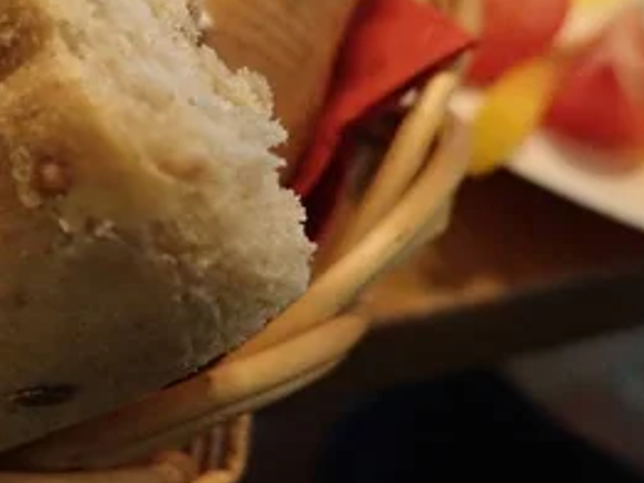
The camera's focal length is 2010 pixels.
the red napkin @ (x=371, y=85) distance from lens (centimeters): 35.8
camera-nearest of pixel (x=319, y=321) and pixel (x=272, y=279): pixel (x=272, y=279)
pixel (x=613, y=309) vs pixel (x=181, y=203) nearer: pixel (x=181, y=203)
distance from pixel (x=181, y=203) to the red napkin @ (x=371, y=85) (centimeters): 12.7
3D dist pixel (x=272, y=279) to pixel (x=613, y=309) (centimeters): 17.7
